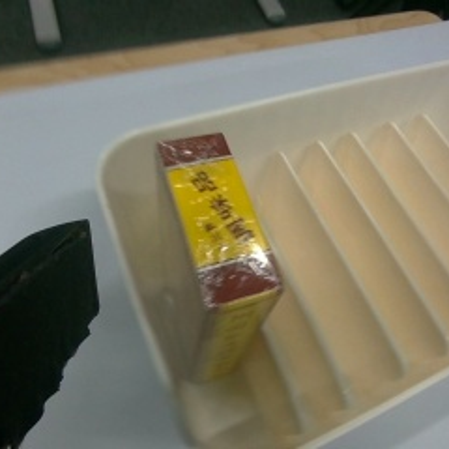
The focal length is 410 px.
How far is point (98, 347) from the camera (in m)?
0.22
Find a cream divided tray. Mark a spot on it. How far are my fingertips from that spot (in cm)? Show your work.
Where the fingertips would meet: at (287, 251), depth ≈ 11.4 cm
Cream divided tray: at (403, 159), depth ≈ 23.7 cm
Ahead = object depth - fingertip depth = 23.7 - 11.4 = 12.3 cm
Right of the fingertips ≈ 7.8 cm
Down from the fingertips ≈ -4.5 cm
Total distance = √(ahead² + right² + down²) = √(12.3² + 7.8² + (-4.5)²) = 15.2 cm
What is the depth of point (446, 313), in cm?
19.6
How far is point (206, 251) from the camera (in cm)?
11.5
